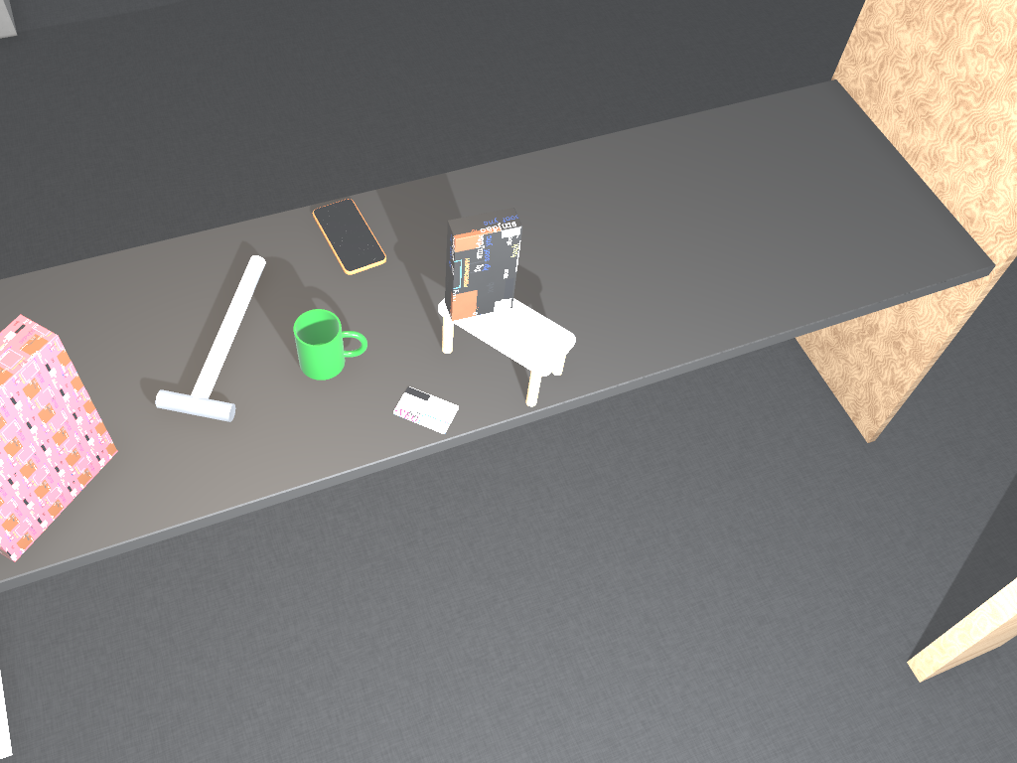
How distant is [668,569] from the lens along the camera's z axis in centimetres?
203.0

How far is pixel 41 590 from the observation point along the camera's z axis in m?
1.907

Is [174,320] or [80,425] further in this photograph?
[174,320]

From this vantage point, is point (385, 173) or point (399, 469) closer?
point (399, 469)

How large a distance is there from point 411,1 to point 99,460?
208.3 centimetres

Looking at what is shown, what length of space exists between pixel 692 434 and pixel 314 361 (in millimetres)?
1047

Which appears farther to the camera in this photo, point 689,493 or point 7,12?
point 7,12

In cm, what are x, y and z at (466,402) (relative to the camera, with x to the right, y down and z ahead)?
(-6.4, 3.2, 149.4)

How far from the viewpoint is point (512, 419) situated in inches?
58.49

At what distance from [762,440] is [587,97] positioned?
1.171m

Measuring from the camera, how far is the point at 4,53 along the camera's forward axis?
273.7cm

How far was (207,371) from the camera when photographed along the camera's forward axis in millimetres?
1460

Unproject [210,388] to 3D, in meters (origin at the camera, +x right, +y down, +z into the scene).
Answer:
(-0.441, 0.011, 1.452)

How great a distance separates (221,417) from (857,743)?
1.323 meters

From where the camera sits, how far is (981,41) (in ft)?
5.337

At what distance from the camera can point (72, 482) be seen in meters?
1.336

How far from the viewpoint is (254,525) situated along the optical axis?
6.613 feet
